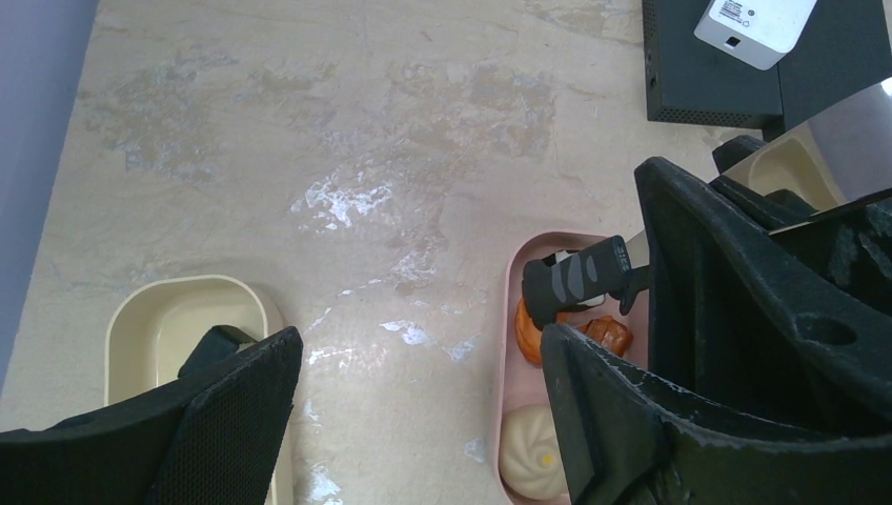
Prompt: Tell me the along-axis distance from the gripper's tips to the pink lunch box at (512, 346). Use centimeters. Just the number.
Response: 9.0

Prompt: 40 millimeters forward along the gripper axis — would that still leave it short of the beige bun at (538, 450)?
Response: no

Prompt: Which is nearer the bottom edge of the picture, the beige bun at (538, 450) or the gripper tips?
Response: the beige bun at (538, 450)

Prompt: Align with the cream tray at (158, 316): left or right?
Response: left

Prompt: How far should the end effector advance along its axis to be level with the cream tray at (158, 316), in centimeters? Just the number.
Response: 10.2

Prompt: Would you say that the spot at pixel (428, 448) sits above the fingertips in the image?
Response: no

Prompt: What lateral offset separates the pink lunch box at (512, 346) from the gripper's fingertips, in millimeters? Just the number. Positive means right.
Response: 52

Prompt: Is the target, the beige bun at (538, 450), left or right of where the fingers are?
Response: right

